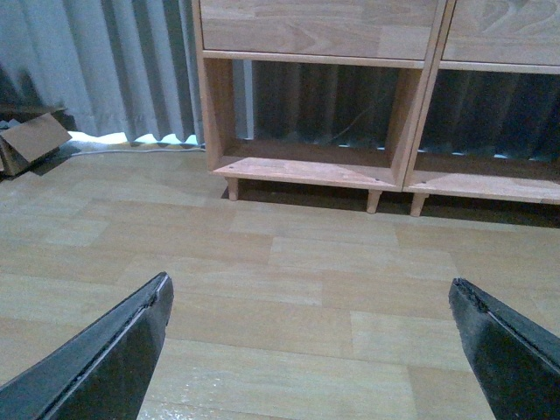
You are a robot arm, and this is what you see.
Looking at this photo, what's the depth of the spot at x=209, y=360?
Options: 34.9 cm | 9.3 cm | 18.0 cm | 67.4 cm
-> 67.4 cm
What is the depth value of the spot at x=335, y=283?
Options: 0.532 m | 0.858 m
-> 0.858 m
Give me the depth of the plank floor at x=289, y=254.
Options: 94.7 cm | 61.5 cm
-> 94.7 cm
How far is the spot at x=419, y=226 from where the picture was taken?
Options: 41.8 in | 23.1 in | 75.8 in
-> 41.8 in
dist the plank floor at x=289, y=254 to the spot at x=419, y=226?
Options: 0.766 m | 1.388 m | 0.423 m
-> 0.423 m
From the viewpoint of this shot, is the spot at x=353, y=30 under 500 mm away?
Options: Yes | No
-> No
